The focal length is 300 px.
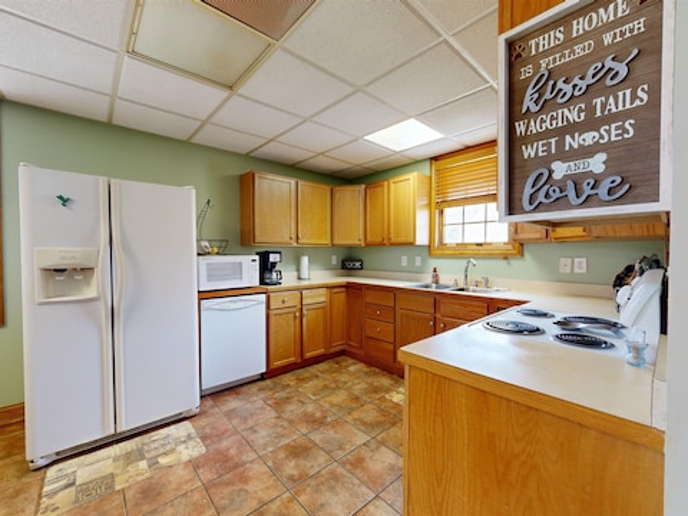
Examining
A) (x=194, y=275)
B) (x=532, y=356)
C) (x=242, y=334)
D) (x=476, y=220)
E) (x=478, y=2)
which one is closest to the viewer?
(x=532, y=356)

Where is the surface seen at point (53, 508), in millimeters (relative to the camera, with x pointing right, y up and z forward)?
(-1429, -1229, 1454)

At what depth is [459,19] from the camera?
1.48 meters

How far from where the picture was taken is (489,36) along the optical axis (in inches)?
62.5

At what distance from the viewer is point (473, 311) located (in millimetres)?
2543

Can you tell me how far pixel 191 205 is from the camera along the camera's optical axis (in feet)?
7.29

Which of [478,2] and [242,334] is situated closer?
[478,2]

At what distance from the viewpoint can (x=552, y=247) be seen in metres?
2.71

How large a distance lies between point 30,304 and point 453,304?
291 centimetres

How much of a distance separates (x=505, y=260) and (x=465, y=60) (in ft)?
6.24

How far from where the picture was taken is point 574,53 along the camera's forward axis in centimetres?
76

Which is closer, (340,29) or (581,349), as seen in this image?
(581,349)

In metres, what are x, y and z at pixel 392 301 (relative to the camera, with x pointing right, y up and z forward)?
(0.49, -0.46, 3.16)

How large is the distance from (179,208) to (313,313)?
67.8 inches

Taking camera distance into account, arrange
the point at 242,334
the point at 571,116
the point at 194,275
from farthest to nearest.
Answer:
the point at 242,334, the point at 194,275, the point at 571,116

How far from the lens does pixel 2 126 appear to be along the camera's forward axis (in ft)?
7.01

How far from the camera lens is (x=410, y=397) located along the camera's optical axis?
40.2 inches

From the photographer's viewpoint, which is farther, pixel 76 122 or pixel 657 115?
pixel 76 122

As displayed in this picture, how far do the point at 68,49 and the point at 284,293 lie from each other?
2285 millimetres

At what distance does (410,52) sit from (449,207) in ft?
6.57

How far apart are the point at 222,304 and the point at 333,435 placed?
141 centimetres

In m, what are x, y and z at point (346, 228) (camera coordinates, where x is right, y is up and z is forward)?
(0.02, 0.38, 3.90)

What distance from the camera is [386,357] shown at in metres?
3.17
